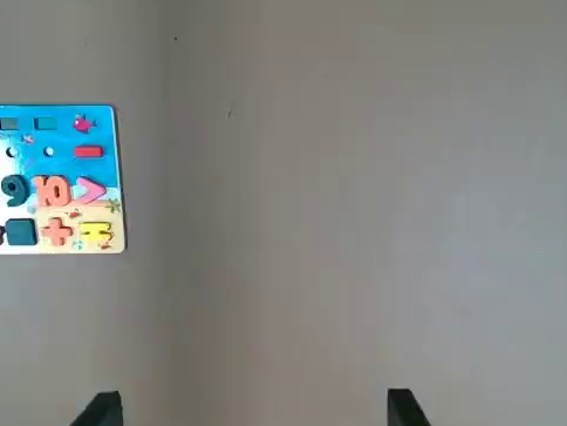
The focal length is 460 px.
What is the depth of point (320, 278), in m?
0.575
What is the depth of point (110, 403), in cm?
14.0
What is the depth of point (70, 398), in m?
0.613
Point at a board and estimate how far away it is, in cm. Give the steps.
Position in the image: (7, 178)
Edges: (15, 106), (16, 253)
Size in pixels = √((16 - 15)² + (253 - 106)²) = 147 px
Real size ≈ 17.7 cm
Depth = focal length × real size / size in pixels = 460 × 17.7 / 147 = 55.4 cm
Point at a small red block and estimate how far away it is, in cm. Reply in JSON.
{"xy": [86, 151], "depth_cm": 53.4}
